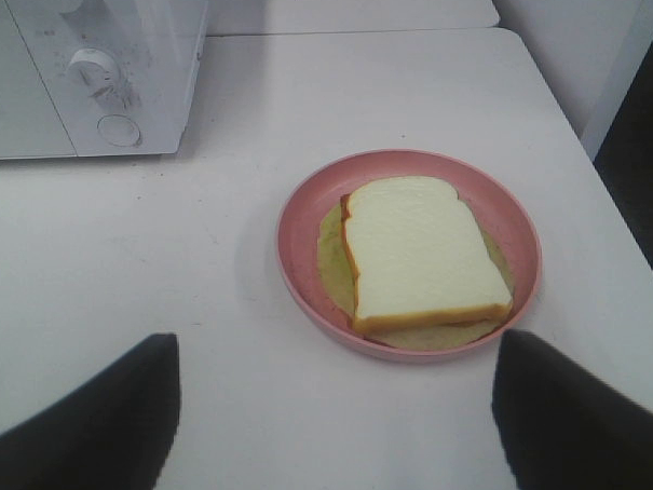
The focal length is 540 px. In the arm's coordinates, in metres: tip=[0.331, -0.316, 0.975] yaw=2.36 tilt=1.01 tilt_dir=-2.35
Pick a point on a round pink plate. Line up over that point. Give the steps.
Round pink plate: pixel (304, 226)
Where the gripper would land: below the image
Gap right in the image ≈ -0.021 m
Gap up in the image ≈ 0.228 m
Image right, in the arm's axes = (cos(yaw), sin(yaw)) = (cos(2.36), sin(2.36)) = (-0.710, 0.704)
Image up, in the arm's axes = (-sin(yaw), cos(yaw)) = (-0.704, -0.710)
Move = gap right × image right + gap up × image up = -0.021 × (-0.710, 0.704) + 0.228 × (-0.704, -0.710) = (-0.146, -0.177) m
Goal = tip + move = (0.331, -0.316) + (-0.146, -0.177) = (0.185, -0.493) m
Length of the move = √((-0.146)² + (-0.177)²) = 0.229 m
Lined up already (within 0.02 m)? 0.229 ≥ 0.02, so no
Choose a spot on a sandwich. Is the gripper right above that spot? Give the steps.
Sandwich: pixel (424, 254)
Where the gripper would land: below the image
Gap right in the image ≈ 0.069 m
Gap up in the image ≈ 0.172 m
Image right, in the arm's axes = (cos(yaw), sin(yaw)) = (cos(2.36), sin(2.36)) = (-0.710, 0.704)
Image up, in the arm's axes = (-sin(yaw), cos(yaw)) = (-0.704, -0.710)
Move = gap right × image right + gap up × image up = 0.069 × (-0.710, 0.704) + 0.172 × (-0.704, -0.710) = (-0.170, -0.074) m
Goal = tip + move = (0.331, -0.316) + (-0.170, -0.074) = (0.161, -0.390) m
Length of the move = √((-0.170)² + (-0.074)²) = 0.185 m
Lined up (within 0.02 m)? 0.185 ≥ 0.02, so no
